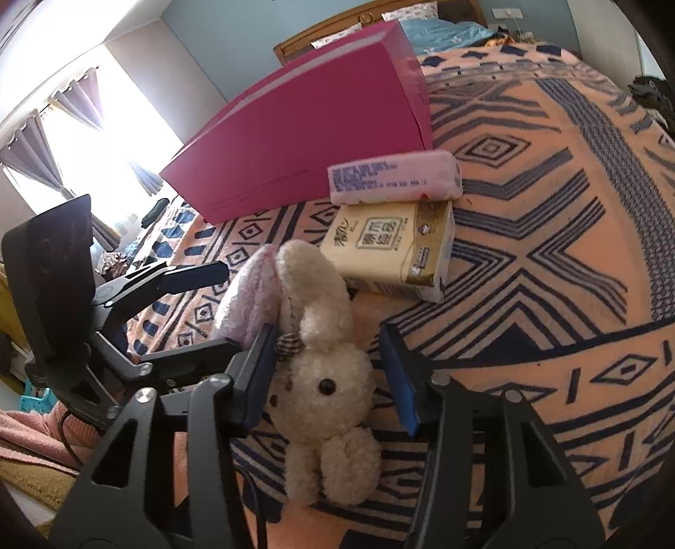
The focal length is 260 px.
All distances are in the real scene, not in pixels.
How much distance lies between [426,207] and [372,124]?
0.069 metres

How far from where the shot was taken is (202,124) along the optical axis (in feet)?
7.407

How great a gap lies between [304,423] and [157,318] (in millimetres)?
263

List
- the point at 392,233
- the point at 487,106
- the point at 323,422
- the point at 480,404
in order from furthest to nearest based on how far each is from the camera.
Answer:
the point at 487,106, the point at 392,233, the point at 323,422, the point at 480,404

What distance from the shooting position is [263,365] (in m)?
0.090

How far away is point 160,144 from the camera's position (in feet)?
6.619

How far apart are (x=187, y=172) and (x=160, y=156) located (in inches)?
102.06

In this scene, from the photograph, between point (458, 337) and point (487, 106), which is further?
point (487, 106)

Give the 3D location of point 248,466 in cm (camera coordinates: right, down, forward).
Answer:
(-4.5, 11.5, 11.0)

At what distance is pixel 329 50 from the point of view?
0.917 ft

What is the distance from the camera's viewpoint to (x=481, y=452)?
69 mm

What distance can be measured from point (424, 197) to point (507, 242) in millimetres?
54

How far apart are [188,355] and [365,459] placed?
0.090m

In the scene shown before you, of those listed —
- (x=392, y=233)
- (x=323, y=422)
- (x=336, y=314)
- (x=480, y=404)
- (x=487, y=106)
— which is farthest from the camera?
(x=487, y=106)

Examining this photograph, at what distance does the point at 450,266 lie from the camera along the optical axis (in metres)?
0.131

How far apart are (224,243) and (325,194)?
13.2 cm

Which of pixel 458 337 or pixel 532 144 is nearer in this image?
pixel 458 337

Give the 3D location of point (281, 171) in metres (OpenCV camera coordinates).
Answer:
(-0.040, -0.081, 0.212)

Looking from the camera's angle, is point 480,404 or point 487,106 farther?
point 487,106

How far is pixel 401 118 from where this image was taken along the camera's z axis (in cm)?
14.1

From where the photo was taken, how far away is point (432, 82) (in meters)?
0.275

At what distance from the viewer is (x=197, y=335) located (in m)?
0.203

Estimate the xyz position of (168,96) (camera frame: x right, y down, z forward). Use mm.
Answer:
(-1622, -1729, 1868)
